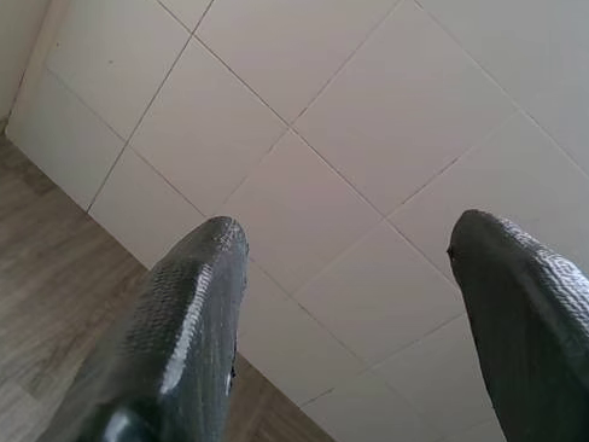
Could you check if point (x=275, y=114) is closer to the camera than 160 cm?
yes
